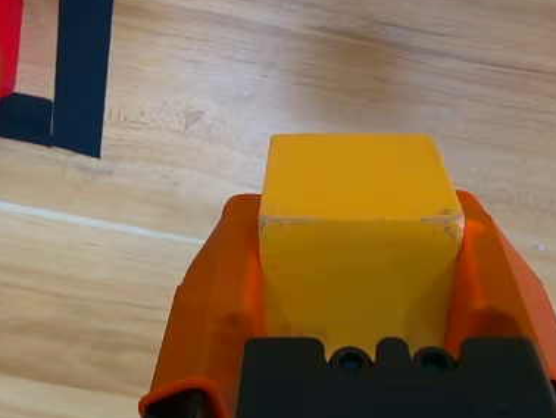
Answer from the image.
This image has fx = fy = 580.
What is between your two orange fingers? A yellow block is between the two orange fingers.
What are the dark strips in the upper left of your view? They look like strips of black tape stuck to the wood-grain surface.
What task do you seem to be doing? You seem to be picking up or placing a block with your gripper.
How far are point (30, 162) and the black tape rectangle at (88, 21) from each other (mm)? 64
